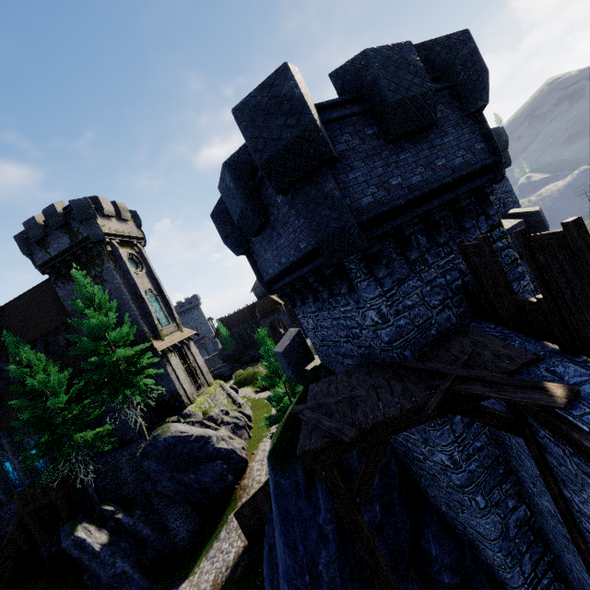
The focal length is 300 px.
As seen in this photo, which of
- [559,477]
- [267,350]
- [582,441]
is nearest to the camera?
[582,441]

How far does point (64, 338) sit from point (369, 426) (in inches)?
1213

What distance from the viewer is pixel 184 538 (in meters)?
21.5

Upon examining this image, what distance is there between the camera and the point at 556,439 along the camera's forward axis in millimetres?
3984

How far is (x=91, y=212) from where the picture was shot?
24766mm

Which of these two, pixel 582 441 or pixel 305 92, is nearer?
pixel 582 441

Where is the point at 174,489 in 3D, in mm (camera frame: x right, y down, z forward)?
(-8539, 13838, 20938)

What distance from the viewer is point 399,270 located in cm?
673

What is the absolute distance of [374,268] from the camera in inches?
251

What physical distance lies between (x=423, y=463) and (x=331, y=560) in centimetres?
316

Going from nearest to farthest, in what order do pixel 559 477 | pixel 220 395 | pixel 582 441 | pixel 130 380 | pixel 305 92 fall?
1. pixel 582 441
2. pixel 559 477
3. pixel 305 92
4. pixel 130 380
5. pixel 220 395

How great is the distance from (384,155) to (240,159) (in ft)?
12.1

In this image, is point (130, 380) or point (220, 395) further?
point (220, 395)

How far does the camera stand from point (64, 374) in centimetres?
2061

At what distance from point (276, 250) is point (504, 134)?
82.5 feet

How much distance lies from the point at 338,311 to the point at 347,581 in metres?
6.37

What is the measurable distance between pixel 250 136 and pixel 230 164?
208cm

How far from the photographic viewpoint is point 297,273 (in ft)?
26.6

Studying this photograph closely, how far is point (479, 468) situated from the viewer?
6.75 meters

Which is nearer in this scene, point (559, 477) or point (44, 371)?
point (559, 477)

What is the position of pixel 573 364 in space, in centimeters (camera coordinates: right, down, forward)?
(397, 99, 420)

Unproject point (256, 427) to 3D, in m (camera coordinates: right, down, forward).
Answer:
(-3.70, 12.79, 28.52)

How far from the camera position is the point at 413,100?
6.24 m
